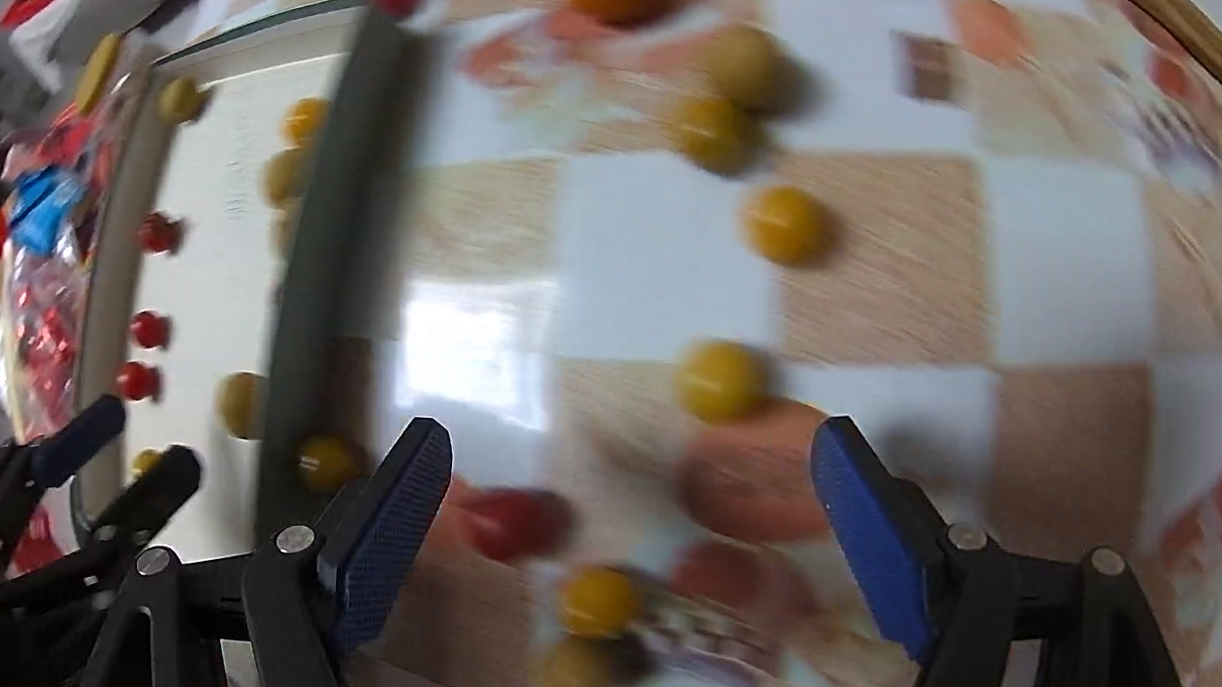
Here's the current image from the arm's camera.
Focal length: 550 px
Operator: Looking at the yellow fruit at pixel 720,375, how wide is it? (Unit: m) A rough figure will do. Tell me briefly.
Robot: Just about 0.02 m.
Operator: What is the direct line distance between the yellow cherry tomato at pixel 600,601 and the patterned checked cloth at pixel 1053,302? (Unit: m) A rough figure will do. Tell me briefly.
Robot: Best guess: 0.16 m.
